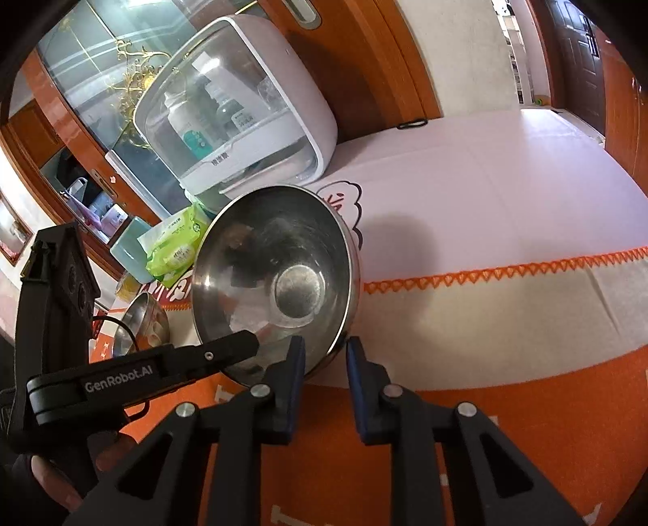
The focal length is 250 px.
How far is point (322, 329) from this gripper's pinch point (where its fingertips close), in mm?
21

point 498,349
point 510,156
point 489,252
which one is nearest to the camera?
point 498,349

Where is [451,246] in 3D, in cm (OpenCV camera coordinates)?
(9.8, -2.5, 17.3)

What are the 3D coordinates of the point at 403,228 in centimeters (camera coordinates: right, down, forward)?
(6.9, -4.5, 20.8)

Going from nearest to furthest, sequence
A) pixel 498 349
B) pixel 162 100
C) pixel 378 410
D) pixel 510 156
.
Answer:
1. pixel 378 410
2. pixel 498 349
3. pixel 510 156
4. pixel 162 100

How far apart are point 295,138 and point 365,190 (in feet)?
0.361

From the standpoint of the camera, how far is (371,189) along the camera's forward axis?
26.4 cm

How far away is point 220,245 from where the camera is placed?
0.553ft

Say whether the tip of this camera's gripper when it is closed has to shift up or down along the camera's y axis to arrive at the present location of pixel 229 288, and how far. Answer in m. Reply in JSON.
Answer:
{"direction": "up", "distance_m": 0.029}

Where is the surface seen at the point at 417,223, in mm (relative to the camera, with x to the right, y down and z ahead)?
(81, -48, 203)

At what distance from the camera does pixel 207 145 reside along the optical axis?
32.3 centimetres

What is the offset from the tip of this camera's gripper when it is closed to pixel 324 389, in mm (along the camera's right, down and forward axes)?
(-2, 38, 25)

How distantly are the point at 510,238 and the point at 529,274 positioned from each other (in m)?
0.036

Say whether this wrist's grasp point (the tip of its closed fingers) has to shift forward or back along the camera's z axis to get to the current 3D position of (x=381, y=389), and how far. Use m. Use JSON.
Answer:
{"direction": "back", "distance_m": 0.048}

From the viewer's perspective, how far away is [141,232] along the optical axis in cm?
39.6

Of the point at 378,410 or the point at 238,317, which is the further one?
the point at 238,317

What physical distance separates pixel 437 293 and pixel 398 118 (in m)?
0.337

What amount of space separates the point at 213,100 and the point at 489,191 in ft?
1.211

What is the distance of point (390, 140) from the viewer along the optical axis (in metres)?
0.322

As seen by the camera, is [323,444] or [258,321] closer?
[323,444]

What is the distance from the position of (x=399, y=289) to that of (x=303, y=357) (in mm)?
97

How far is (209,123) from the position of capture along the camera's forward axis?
295 millimetres

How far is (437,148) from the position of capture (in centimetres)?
25.9

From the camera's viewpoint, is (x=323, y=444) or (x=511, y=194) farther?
(x=511, y=194)

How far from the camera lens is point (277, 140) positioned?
0.269m

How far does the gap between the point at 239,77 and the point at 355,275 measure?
0.933 feet

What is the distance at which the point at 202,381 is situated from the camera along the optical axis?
0.681 ft
